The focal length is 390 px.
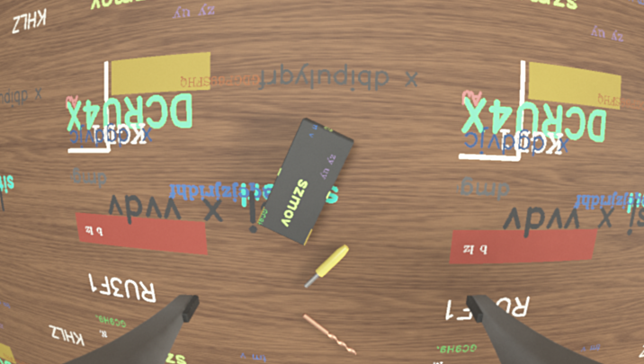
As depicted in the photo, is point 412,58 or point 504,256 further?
point 504,256

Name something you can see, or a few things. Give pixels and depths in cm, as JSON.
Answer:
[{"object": "box", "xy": [305, 181], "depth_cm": 28.9}, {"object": "plug", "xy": [327, 264], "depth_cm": 31.6}]

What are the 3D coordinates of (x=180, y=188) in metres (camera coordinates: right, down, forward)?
(-0.122, 0.005, 0.322)

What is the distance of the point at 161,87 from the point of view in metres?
0.305

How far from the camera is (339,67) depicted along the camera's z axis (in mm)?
290

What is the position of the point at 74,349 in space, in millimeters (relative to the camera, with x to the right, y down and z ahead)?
(-304, 203, 379)

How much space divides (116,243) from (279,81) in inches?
8.67

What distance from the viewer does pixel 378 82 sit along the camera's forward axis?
290 mm

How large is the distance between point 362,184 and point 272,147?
0.253 feet

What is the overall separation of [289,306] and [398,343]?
10.7 centimetres

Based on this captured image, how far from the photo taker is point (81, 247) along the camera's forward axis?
34.6 cm

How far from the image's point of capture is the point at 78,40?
0.302 meters

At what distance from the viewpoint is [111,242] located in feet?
1.117

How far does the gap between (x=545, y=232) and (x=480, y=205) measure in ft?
0.231

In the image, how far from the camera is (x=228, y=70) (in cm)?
29.8

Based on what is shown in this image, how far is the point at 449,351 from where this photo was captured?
33.4cm
